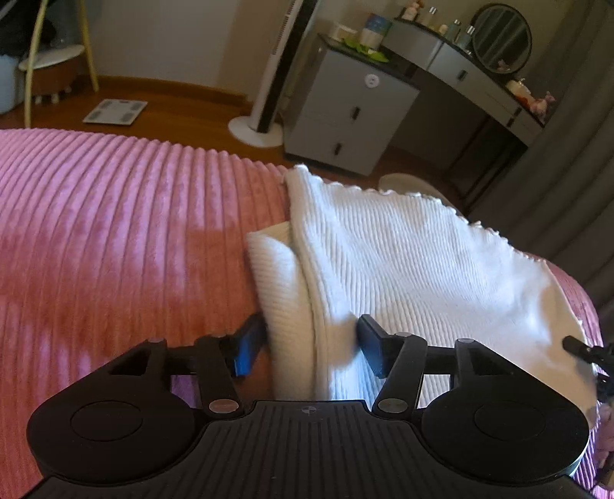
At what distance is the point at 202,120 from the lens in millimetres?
1142

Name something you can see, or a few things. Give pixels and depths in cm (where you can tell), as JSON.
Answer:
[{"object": "pink ribbed bedspread", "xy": [115, 230], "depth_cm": 14.4}, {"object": "white ribbed garment", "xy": [403, 261], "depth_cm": 20.0}, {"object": "bathroom scale", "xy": [115, 112], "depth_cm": 96.2}, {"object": "round mirror", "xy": [501, 38]}, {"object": "white tower fan", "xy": [268, 76], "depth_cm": 100.4}]

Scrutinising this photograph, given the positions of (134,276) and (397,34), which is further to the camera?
(397,34)

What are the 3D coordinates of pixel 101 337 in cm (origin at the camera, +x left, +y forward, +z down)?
(10.0, 10.7, 4.0)

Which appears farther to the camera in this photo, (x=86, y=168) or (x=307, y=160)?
(x=307, y=160)

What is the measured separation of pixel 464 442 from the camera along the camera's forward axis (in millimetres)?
45

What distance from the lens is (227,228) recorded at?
18.1 cm

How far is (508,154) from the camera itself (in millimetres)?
1226

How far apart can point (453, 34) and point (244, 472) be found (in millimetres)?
1494

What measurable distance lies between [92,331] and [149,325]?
3.1 centimetres

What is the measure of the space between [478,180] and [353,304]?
1687 mm

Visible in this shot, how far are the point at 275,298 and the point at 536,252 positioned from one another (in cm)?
140.9

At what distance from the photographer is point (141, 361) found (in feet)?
0.263

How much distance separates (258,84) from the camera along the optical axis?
1.256 meters

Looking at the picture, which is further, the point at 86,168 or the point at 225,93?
the point at 225,93

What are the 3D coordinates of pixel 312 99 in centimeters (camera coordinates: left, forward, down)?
(-1.0, 94.5, -56.9)

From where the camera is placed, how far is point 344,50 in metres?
0.822

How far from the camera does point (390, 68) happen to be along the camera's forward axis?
903 millimetres
